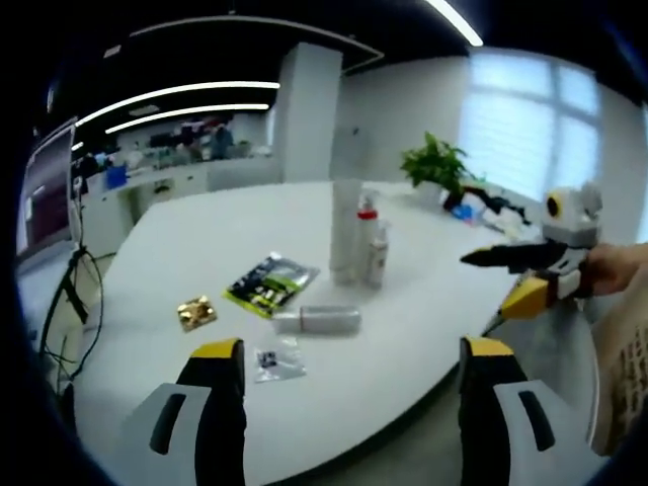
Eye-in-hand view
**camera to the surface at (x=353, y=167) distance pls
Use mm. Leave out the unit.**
3369

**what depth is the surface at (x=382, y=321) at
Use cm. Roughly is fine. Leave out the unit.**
32

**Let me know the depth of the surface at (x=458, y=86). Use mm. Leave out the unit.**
1701

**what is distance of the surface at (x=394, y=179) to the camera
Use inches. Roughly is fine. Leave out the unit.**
112

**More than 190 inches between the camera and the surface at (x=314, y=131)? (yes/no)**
No

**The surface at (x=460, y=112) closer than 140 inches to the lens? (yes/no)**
Yes

